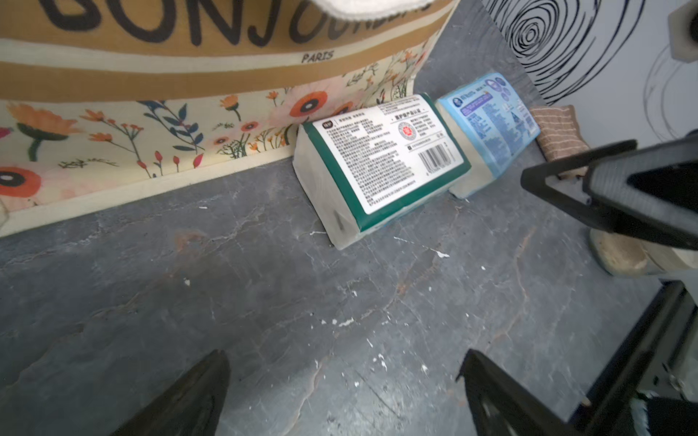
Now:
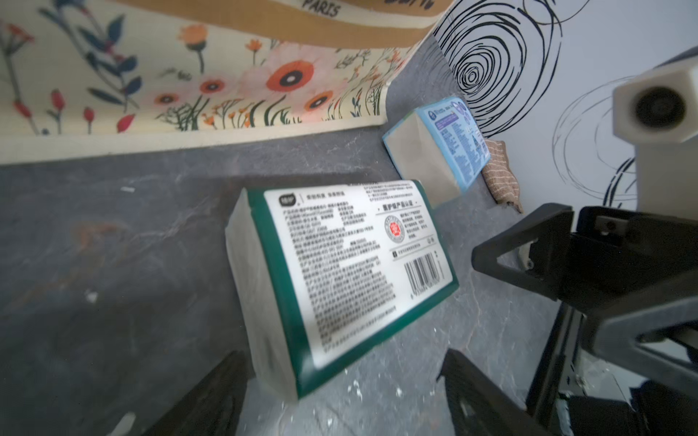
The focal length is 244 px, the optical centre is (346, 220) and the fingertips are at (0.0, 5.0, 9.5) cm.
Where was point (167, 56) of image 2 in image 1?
[215, 118]
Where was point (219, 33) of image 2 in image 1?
[245, 96]
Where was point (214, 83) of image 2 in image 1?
[250, 124]
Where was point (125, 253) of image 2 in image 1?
[204, 252]
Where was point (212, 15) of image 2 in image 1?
[238, 88]
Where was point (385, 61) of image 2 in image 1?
[399, 63]
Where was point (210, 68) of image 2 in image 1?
[244, 117]
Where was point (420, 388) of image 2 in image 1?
[447, 369]
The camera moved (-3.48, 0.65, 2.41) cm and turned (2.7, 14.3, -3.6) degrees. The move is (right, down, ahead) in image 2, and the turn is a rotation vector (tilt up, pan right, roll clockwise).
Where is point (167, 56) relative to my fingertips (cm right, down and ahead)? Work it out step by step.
Same point in image 1: (215, 118)
Lens distortion: small
Without the rotation = (215, 118) rotated by (-2.7, -14.3, 3.6) degrees = (135, 102)
Shift in y = 102 - 56 = 46 px
Pixels from centre = 102 - 220 = -118 px
Depth = (focal length * move down - pixels from centre * move ahead) / shift = (244 * 0.65 - (-118) * 2.41) / 46 = (158.6 - (-284.38)) / 46 = 442.98 / 46 = 9.6 cm
Right of the camera ≈ -7.1 cm
Down from the camera ≈ -6.1 cm
Offset = (right, down, depth) - fingertips = (-7.1, -6.1, 9.6) - (0.0, 5.0, 9.5) = (-7.1, -11.1, 0.1) cm
Would the fingertips close on that exact spot? no
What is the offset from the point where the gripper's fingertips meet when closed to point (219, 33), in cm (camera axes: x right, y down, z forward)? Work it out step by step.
Same point in image 1: (245, 96)
Lens distortion: small
Without the rotation = (245, 96) rotated by (-2.7, -14.3, 3.6) degrees = (177, 85)
Shift in y = 85 - 33 = 52 px
Pixels from centre = 85 - 220 = -135 px
Depth = (focal length * move down - pixels from centre * move ahead) / shift = (244 * 0.65 - (-135) * 2.41) / 52 = (158.6 - (-325.35)) / 52 = 483.95 / 52 = 9.3 cm
Right of the camera ≈ -4.8 cm
Down from the camera ≈ -6.7 cm
Offset = (right, down, depth) - fingertips = (-4.8, -6.7, 9.3) - (0.0, 5.0, 9.5) = (-4.8, -11.7, -0.2) cm
Would the fingertips close on that exact spot? no
